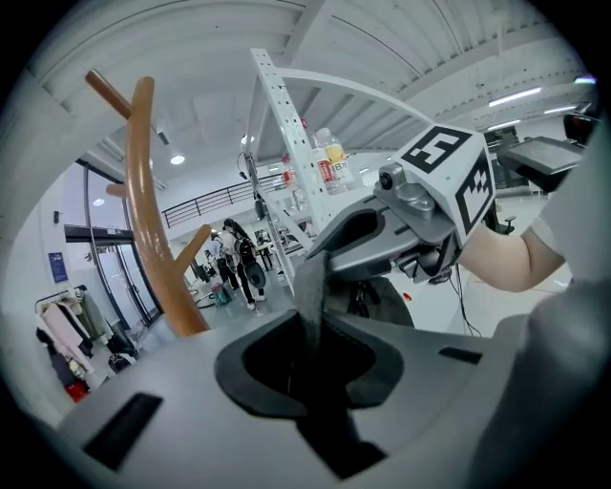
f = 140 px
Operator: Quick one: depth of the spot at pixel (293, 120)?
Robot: The z-distance from the camera to the spot at pixel (293, 120) is 28.4cm.
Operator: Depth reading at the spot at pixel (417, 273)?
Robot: From where the picture was taken, the spot at pixel (417, 273) is about 11.2cm away.
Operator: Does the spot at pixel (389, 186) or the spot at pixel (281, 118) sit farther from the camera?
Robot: When the spot at pixel (389, 186) and the spot at pixel (281, 118) are compared by camera distance, the farther is the spot at pixel (281, 118).
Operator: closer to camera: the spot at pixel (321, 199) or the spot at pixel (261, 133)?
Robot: Between the spot at pixel (321, 199) and the spot at pixel (261, 133), the one closer to the camera is the spot at pixel (321, 199).
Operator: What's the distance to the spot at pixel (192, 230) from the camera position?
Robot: From the lens, the spot at pixel (192, 230) is about 478.8cm away.
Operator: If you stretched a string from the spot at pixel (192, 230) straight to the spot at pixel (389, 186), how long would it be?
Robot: Straight-line distance, the spot at pixel (192, 230) to the spot at pixel (389, 186): 644.9cm.
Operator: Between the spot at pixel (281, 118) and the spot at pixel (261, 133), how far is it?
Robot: The distance separating the spot at pixel (261, 133) and the spot at pixel (281, 118) is roughly 37.9cm.
